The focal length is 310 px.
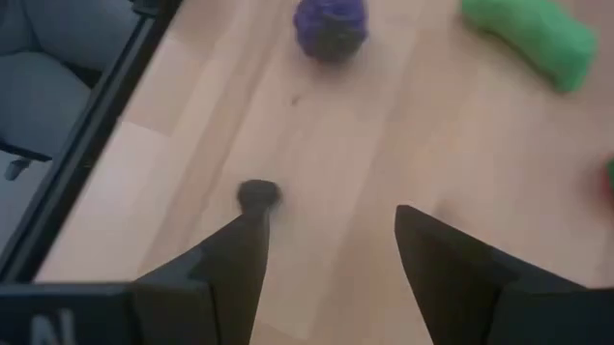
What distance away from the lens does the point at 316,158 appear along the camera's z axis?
21.1 cm

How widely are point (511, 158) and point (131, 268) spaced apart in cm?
25.7

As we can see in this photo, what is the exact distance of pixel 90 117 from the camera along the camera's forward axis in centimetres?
23.6

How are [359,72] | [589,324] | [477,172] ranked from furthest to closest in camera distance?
1. [359,72]
2. [477,172]
3. [589,324]

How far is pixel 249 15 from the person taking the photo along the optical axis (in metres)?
0.24

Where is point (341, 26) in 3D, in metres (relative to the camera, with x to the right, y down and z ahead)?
(0.020, -0.086, 0.184)

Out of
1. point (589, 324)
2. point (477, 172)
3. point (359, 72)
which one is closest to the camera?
point (589, 324)

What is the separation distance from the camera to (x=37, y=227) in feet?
0.71

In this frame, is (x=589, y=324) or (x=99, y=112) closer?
(x=589, y=324)

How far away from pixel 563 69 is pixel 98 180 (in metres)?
0.32

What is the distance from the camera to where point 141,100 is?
0.24 metres

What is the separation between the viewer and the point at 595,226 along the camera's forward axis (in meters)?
0.18

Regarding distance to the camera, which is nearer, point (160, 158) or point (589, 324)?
point (589, 324)

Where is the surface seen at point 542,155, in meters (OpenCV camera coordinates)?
(0.148, -0.011, 0.195)

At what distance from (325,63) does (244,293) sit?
0.618ft

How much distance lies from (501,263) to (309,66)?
0.624 feet

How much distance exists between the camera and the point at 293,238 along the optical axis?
0.20 meters

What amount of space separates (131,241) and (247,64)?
0.488ft

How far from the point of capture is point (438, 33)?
22.1 centimetres

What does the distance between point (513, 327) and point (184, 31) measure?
0.27 metres

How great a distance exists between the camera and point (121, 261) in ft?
0.69

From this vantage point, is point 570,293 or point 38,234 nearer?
point 570,293

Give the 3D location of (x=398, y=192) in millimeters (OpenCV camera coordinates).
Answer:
(58, 13, 200)
